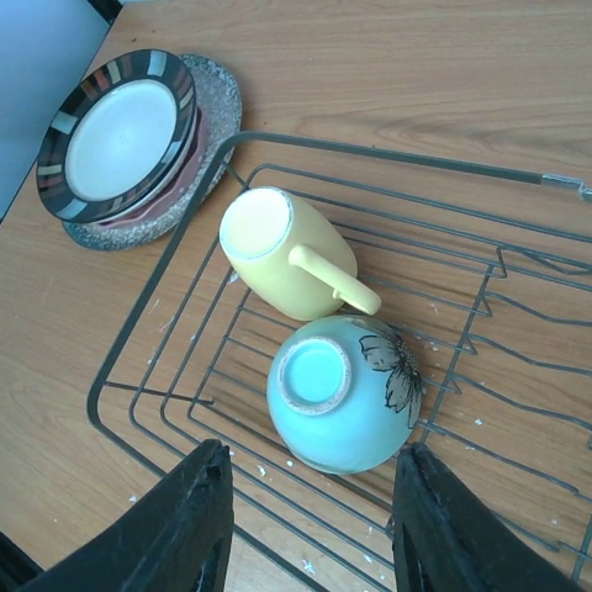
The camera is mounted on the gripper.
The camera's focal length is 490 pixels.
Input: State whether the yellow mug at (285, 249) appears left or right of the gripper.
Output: left
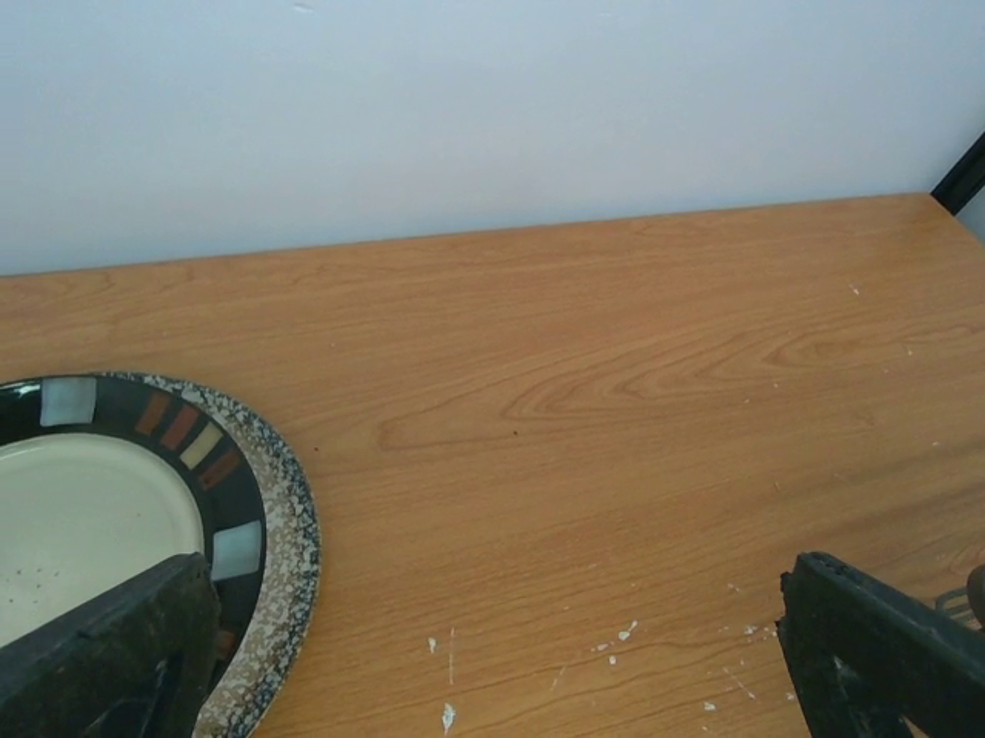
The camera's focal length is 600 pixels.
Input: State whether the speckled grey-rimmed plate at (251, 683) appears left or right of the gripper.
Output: left
